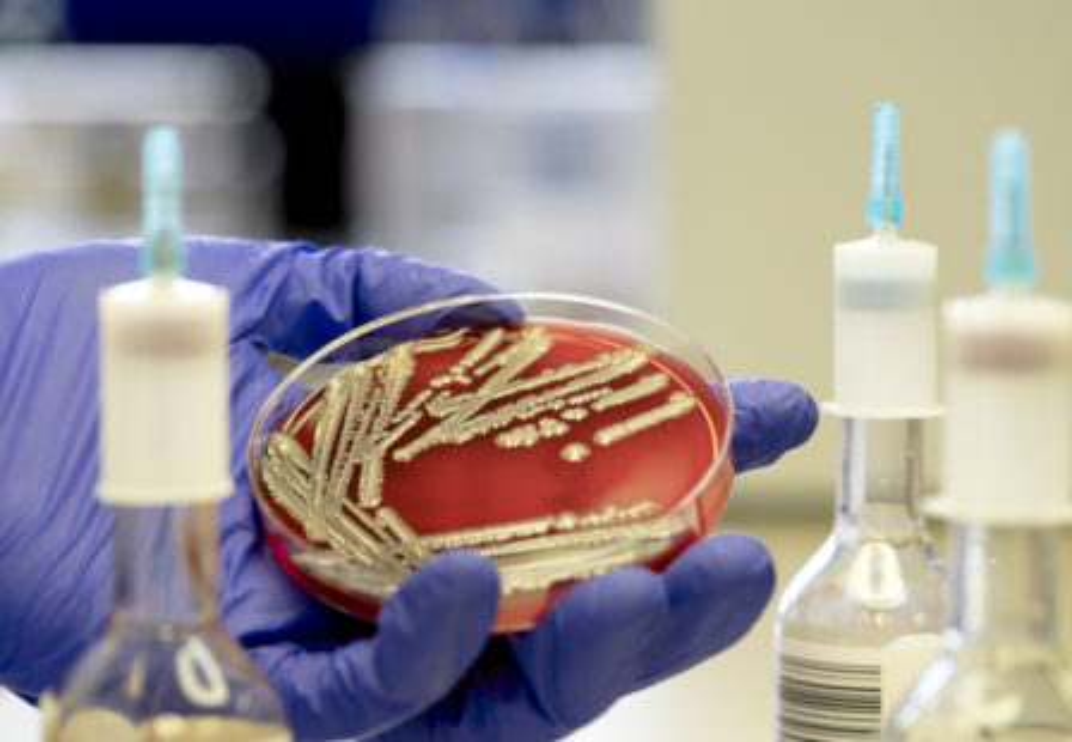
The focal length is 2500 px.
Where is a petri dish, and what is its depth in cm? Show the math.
Location: (494, 451)
Edges: (254, 479), (728, 422)
Apparent span = √((728 - 254)² + (479 - 422)²) = 477 px
Real span ≈ 9.0 cm
Depth = focal length × real span / apparent span = 2500 × 9.0 / 477 = 47.2 cm
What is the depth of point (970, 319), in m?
0.35
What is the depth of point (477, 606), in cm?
40.1
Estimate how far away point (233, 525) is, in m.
0.48
